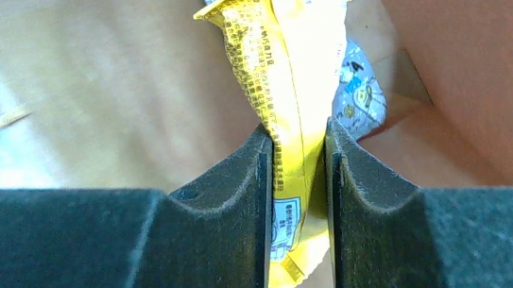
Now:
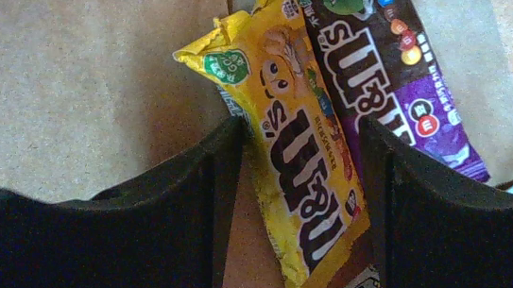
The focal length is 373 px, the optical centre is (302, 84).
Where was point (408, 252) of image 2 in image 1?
on the gripper
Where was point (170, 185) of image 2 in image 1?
on the gripper
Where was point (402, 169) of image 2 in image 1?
on the gripper
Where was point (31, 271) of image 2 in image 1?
on the gripper
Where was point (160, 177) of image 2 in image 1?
on the gripper
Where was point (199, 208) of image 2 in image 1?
on the gripper
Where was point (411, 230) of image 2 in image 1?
on the gripper
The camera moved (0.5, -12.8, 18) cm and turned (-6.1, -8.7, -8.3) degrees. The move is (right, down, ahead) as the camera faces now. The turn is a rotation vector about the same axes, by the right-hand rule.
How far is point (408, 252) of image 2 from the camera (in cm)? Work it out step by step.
In image 1: it moves with the camera, so can't triangulate
Estimated depth ~ 7.6 cm
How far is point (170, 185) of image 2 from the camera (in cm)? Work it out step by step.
In image 1: it moves with the camera, so can't triangulate
Estimated depth ~ 8.0 cm
